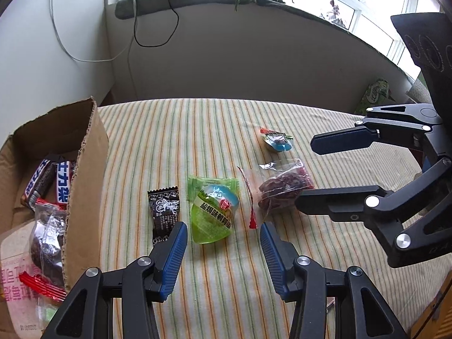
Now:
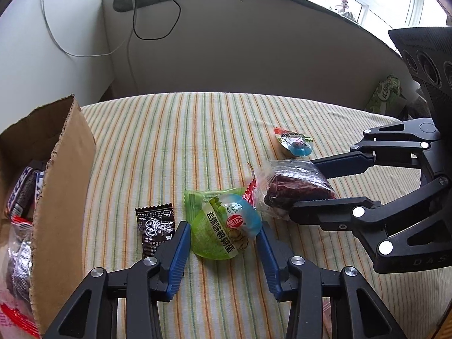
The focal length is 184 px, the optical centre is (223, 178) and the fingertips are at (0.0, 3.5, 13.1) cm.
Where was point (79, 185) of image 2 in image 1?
[97, 173]
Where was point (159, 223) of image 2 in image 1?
[167, 202]
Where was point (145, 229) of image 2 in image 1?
[156, 207]
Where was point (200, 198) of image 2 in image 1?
[200, 182]
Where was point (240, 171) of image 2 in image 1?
[232, 163]
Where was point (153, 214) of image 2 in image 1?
[162, 195]
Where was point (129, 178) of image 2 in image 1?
[140, 168]
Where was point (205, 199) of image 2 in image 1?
[204, 183]
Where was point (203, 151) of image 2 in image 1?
[201, 147]
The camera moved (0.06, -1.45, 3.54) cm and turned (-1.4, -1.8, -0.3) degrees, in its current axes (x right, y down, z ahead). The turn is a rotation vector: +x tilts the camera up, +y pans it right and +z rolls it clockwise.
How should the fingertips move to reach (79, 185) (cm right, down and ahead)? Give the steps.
In image 1: (97, 173)
Lens distortion: too large to triangulate
Depth by eye ≈ 11.5 cm
Right of the camera ≈ -11.6 cm
Down from the camera ≈ 0.6 cm
From the fingertips = (right, down, depth) - fingertips = (-11.6, 0.6, 11.5) - (0.0, 3.5, 13.1) = (-11.6, -2.9, -1.6) cm
Between the fingers? no
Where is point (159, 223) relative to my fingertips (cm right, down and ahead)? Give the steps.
In image 1: (167, 202)
Lens distortion: too large to triangulate
Depth by eye ≈ 11.8 cm
Right of the camera ≈ -4.4 cm
Down from the camera ≈ 3.1 cm
From the fingertips = (right, down, depth) - fingertips = (-4.4, 3.1, 11.8) - (0.0, 3.5, 13.1) = (-4.4, -0.4, -1.3) cm
Between the fingers? maybe
